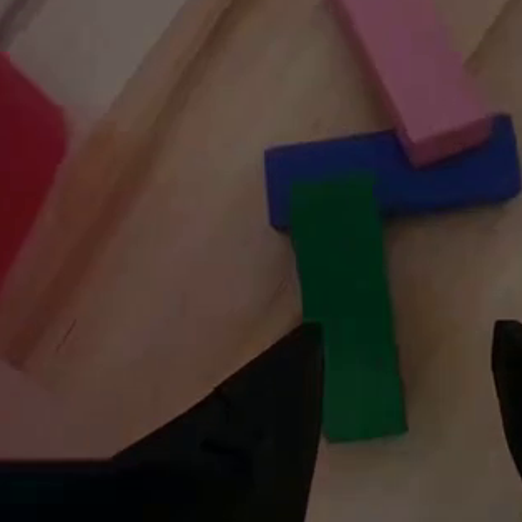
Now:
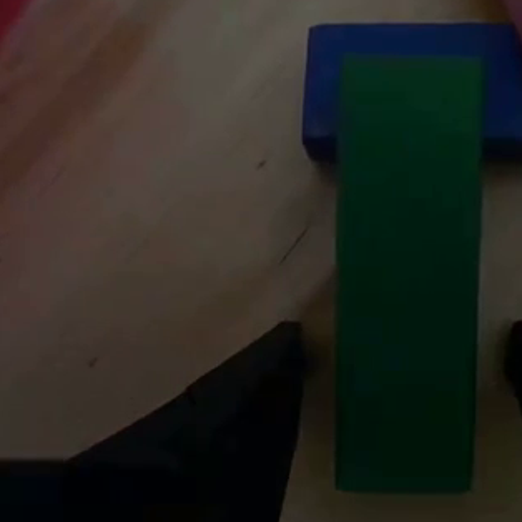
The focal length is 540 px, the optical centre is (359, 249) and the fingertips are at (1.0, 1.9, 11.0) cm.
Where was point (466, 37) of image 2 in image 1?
[364, 145]
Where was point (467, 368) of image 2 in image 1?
[390, 354]
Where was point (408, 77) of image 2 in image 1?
[328, 187]
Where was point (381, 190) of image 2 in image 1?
[323, 258]
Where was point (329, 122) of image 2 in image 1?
[285, 218]
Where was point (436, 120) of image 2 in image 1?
[348, 211]
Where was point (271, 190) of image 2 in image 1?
[257, 255]
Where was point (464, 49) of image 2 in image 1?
[364, 154]
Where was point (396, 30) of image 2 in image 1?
[320, 147]
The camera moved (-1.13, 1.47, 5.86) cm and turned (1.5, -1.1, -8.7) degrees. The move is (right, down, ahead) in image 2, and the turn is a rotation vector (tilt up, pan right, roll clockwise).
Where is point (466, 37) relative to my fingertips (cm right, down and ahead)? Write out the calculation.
In image 1: (364, 145)
Lens distortion: small
Without the rotation = (364, 145) rotated by (-1.5, 1.1, 8.7) degrees = (389, 162)
Parallax in y = 162 - 37 = 125 px
Pixels from centre = 162 - 249 = -87 px
Depth = (focal length * move down - pixels from centre * move ahead) / parallax = (540 * 1.47 - (-87) * 5.86) / 125 = (793.8 - (-509.82)) / 125 = 1303.62 / 125 = 10.4 cm
Right of the camera = (x - centre x) * depth / focal length = (466 - 359) * 10.4 / 540 = 2.1 cm
Down from the camera = (y - centre y) * depth / focal length = (37 - 249) * 10.4 / 540 = -4.1 cm
From the fingertips = (right, down, depth) - fingertips = (2.1, -4.1, 10.4) - (1.0, 1.9, 11.0) = (1.1, -6.0, -0.6) cm
If I closed now, would that point be between the fingertips? no
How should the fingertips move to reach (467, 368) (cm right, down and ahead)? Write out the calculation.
In image 1: (390, 354)
Lens distortion: small
Without the rotation = (390, 354) rotated by (-1.5, 1.1, 8.7) degrees = (383, 373)
Parallax in x = 383 - 467 = -84 px
Pixels from centre = 383 - 359 = 24 px
Depth = (focal length * move right - pixels from centre * move ahead) / parallax = (540 * (-1.13) - 24 * 5.86) / (-84) = (-610.2 - 140.64) / (-84) = -750.84 / (-84) = 8.9 cm
Right of the camera = (x - centre x) * depth / focal length = (467 - 359) * 8.9 / 540 = 1.8 cm
Down from the camera = (y - centre y) * depth / focal length = (368 - 249) * 8.9 / 540 = 2.0 cm
From the fingertips = (right, down, depth) - fingertips = (1.8, 2.0, 8.9) - (1.0, 1.9, 11.0) = (0.8, 0.1, -2.1) cm
If I closed now, would that point be between the fingertips? yes
